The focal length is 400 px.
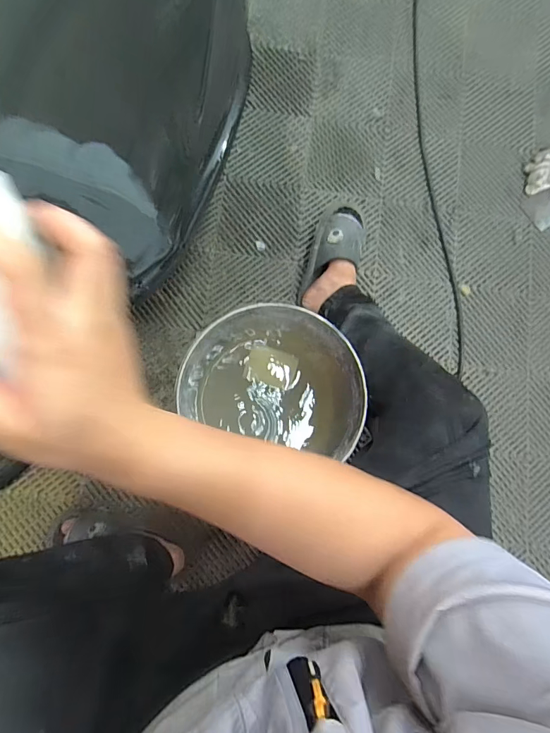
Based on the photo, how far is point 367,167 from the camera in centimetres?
102.5

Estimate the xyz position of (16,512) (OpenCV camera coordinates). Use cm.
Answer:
(-53.3, 30.0, 82.9)

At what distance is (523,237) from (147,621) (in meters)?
1.154

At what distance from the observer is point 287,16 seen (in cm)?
101.9

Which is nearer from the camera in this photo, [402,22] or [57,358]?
[57,358]

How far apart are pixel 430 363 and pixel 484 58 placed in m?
0.923

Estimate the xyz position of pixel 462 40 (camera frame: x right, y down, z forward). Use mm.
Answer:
(477, -831, 1025)

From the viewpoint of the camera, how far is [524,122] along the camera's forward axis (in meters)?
1.035

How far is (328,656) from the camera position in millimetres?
280

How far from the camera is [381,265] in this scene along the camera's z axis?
1011 millimetres

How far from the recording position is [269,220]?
100.6 centimetres

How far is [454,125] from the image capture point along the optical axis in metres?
1.031

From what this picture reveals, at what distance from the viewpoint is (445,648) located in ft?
0.742

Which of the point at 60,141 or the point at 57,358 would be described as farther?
the point at 60,141

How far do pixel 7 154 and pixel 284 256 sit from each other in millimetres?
764

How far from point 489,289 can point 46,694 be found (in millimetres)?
1131

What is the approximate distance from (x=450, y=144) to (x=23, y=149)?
41.74 inches

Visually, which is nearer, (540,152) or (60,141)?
(60,141)

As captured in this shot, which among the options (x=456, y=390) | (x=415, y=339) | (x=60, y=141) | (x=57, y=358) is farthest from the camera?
(x=415, y=339)

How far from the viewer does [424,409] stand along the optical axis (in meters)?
0.571

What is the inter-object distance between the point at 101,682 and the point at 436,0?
1501 millimetres

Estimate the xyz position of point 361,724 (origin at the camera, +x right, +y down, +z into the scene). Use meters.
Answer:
(0.044, 0.181, 0.203)

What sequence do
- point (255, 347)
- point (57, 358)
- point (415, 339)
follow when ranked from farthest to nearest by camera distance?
point (415, 339), point (255, 347), point (57, 358)
